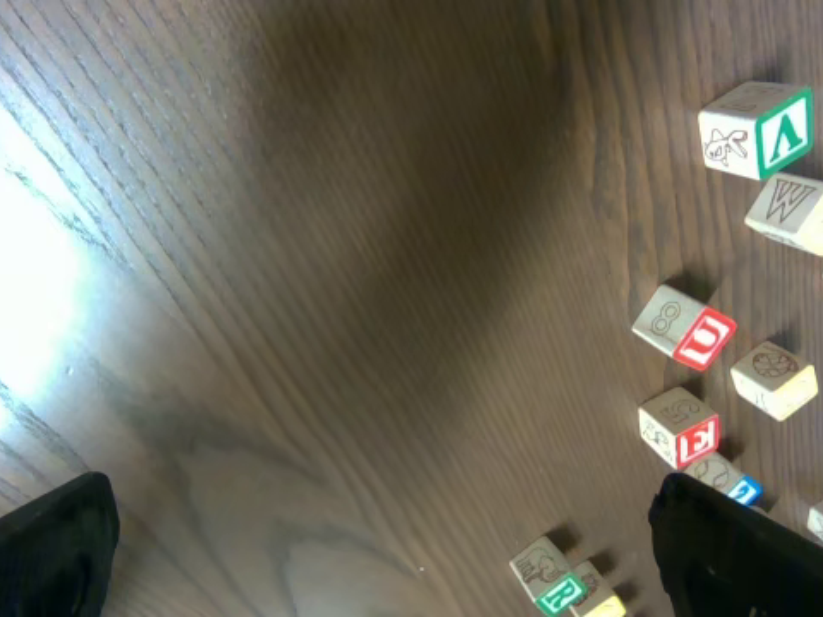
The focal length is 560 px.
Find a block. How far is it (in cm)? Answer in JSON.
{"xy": [758, 120], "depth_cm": 23.2}
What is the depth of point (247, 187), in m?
0.209
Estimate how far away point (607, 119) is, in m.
0.244
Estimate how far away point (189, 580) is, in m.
0.286
